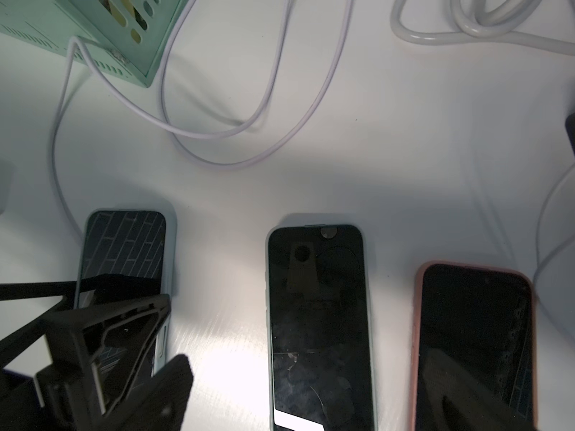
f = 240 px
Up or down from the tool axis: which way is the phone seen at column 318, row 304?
Go down.

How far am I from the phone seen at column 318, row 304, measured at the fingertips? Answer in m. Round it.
I estimate 0.09 metres.

